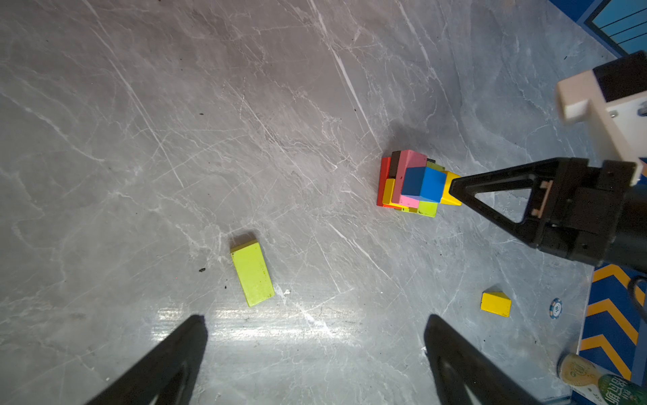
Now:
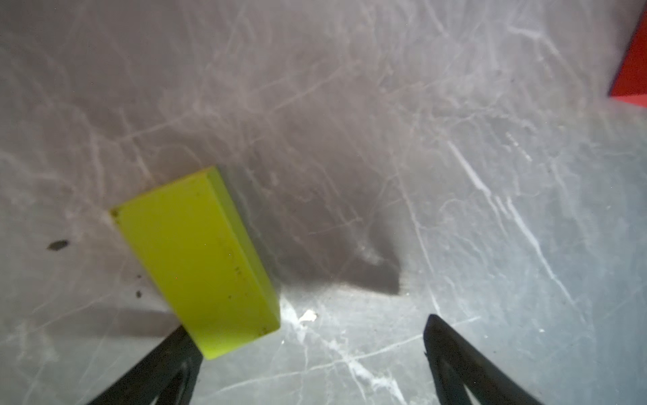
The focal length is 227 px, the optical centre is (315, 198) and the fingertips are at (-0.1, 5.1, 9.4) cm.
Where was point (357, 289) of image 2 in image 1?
[304, 279]
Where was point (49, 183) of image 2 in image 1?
[204, 248]
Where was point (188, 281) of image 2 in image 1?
[250, 276]
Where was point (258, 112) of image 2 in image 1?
[269, 221]
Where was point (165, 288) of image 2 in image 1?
[243, 279]
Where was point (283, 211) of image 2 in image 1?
[277, 251]
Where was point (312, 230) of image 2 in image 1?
[287, 257]
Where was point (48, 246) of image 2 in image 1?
[198, 270]
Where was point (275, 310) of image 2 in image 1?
[274, 288]
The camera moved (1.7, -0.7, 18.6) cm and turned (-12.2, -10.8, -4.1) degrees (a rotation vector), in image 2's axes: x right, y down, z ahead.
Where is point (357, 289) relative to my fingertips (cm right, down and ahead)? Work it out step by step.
Match in image 1: (304, 279)
Lens distortion: small, but non-square pixels can throw off triangulation
Depth by eye ≈ 10.3 cm
Right of the camera ≈ 1.9 cm
Down from the camera ≈ 3.8 cm
From the fingertips = (right, down, depth) - fingertips = (1.9, 3.8, 10.3) - (-0.1, 5.1, 9.4) = (2.0, -1.3, 0.9) cm
Between the fingers? maybe
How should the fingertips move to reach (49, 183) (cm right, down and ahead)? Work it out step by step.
Match in image 1: (204, 248)
Lens distortion: small
Corrected for the turn = (204, 248) rotated by (12.2, 10.8, 4.1) degrees = (253, 191)
Parallax in x = 253 - 49 = 204 px
Pixels from centre = 253 - 315 = -62 px
Depth = (focal length × move right - pixels from centre × move ahead) / parallax = (227 × 1.7 - (-62) × 18.6) / 204 = (385.9 - (-1153.2)) / 204 = 1539.1 / 204 = 7.5 cm
Right of the camera = (x - centre x) × depth / focal length = (49 - 315) × 7.5 / 227 = -8.8 cm
Down from the camera = (y - centre y) × depth / focal length = (183 - 198) × 7.5 / 227 = -0.5 cm
From the fingertips = (right, down, depth) - fingertips = (-8.8, -0.5, 7.5) - (-0.1, 5.1, 9.4) = (-8.7, -5.6, -1.9) cm
Between the fingers? no
